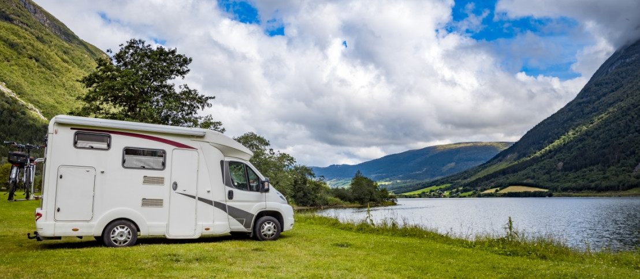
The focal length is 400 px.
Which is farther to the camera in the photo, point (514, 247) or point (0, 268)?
point (514, 247)

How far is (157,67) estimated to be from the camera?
96.6 ft

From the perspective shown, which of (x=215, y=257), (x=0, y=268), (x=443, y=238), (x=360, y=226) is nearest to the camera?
(x=0, y=268)

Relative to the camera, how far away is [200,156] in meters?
13.0

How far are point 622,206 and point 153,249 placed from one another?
8460 centimetres

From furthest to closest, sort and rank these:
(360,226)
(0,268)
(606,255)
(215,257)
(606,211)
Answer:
1. (606,211)
2. (360,226)
3. (606,255)
4. (215,257)
5. (0,268)

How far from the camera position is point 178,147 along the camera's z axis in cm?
1267

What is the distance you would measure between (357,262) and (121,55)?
1060 inches

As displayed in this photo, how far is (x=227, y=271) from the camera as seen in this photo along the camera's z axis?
8.66 meters

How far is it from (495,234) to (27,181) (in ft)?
88.4

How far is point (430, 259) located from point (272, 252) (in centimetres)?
435

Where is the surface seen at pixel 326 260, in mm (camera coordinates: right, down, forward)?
(170, 3103, 10359)

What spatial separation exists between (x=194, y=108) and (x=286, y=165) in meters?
33.7

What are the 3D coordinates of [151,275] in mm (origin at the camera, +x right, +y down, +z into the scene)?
(-3381, 2734, 8086)

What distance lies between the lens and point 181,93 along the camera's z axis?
30859 mm

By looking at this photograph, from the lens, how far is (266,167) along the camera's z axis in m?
58.7

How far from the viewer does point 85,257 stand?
9656mm

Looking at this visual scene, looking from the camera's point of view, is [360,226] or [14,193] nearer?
[14,193]

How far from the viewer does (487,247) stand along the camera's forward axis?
13.7 meters

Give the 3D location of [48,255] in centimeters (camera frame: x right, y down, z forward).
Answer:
(-673, 288, 1001)

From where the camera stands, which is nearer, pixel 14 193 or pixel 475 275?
pixel 475 275

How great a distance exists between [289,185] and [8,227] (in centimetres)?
4646

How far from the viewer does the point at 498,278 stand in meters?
8.55
